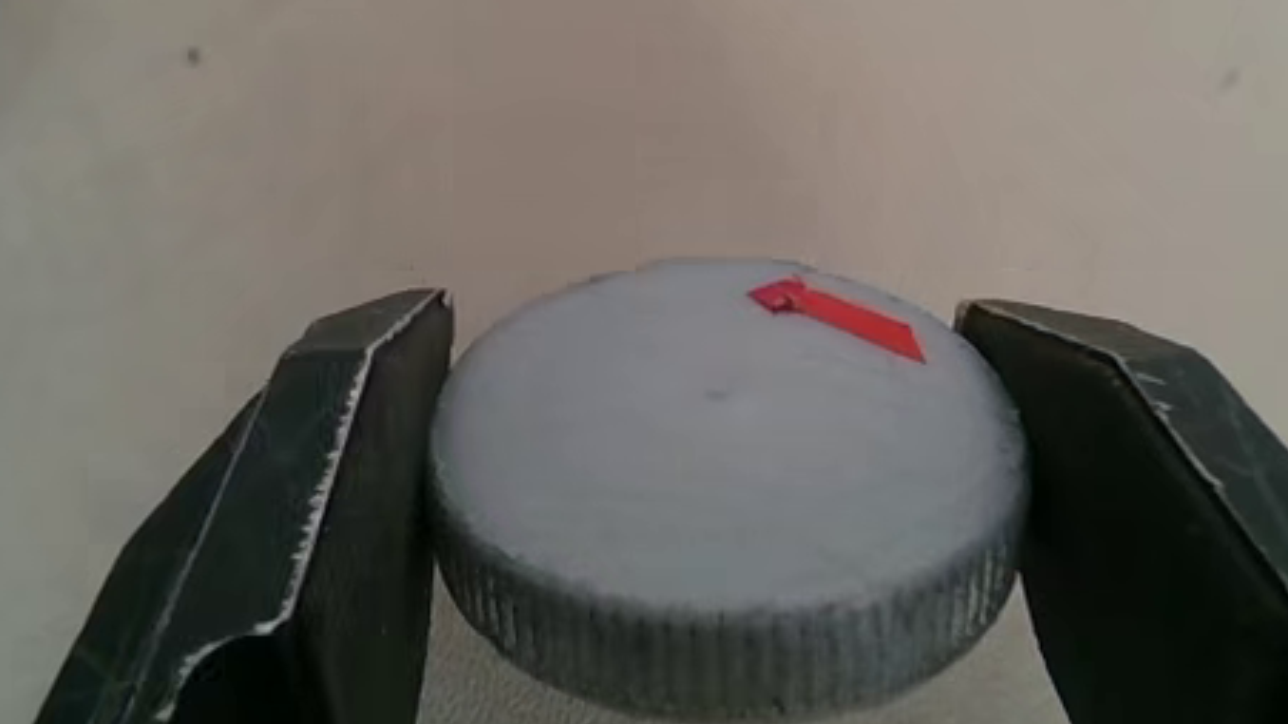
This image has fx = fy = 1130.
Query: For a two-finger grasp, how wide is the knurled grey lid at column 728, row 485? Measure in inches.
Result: Around 1.7 in.
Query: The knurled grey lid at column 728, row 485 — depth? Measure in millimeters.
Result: Around 77 mm.
